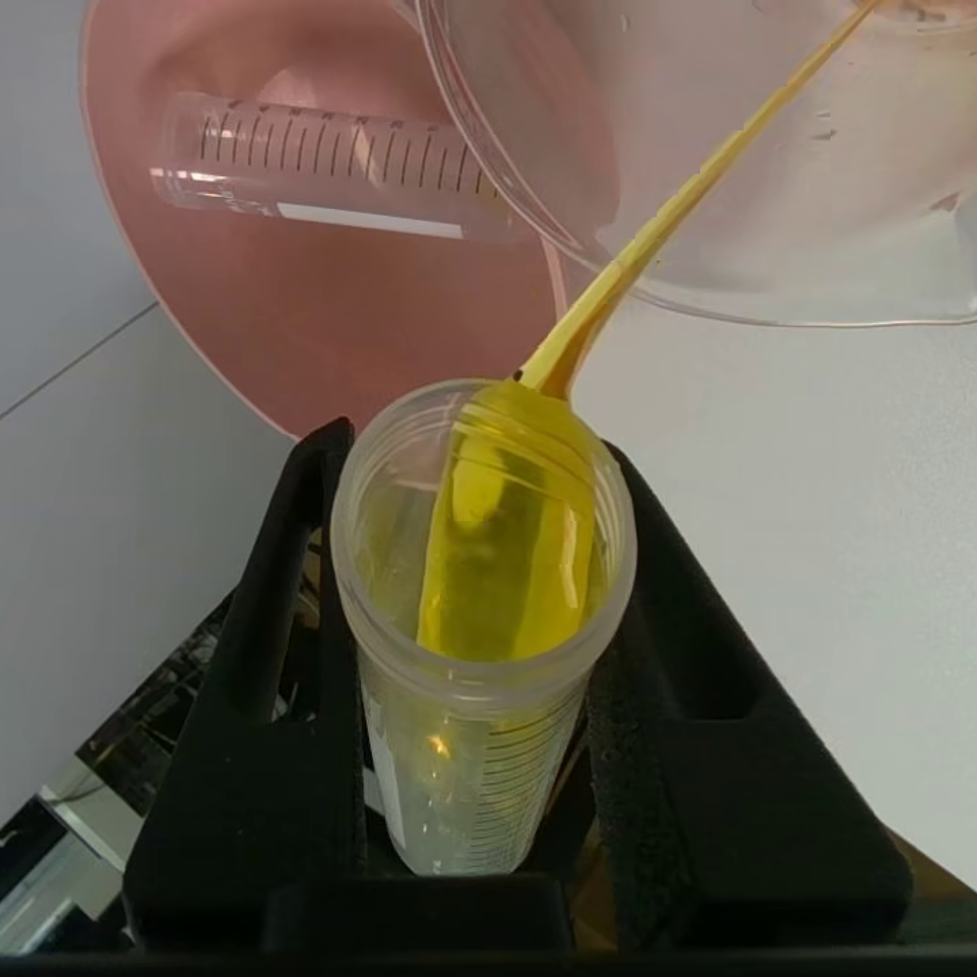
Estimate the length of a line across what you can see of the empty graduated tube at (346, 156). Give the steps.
True size ≈ 2.8 cm
Edges: (338, 225), (352, 114)
Apparent size = √((352 - 338)² + (225 - 114)²) = 112 px
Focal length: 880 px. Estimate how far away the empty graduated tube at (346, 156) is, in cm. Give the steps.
Distance from the camera = focal length × true size / apparent size = 880 × 2.8 / 112 = 22.0 cm
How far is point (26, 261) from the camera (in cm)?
34.4
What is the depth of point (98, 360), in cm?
42.6
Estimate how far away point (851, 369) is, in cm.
23.3
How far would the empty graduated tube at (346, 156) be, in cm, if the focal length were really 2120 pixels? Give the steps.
Distance from the camera = focal length × true size / apparent size = 2120 × 2.8 / 112 = 53.0 cm
